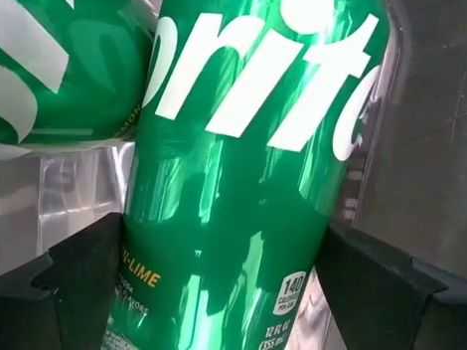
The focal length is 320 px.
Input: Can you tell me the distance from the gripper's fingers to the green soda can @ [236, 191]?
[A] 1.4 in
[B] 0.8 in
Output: A
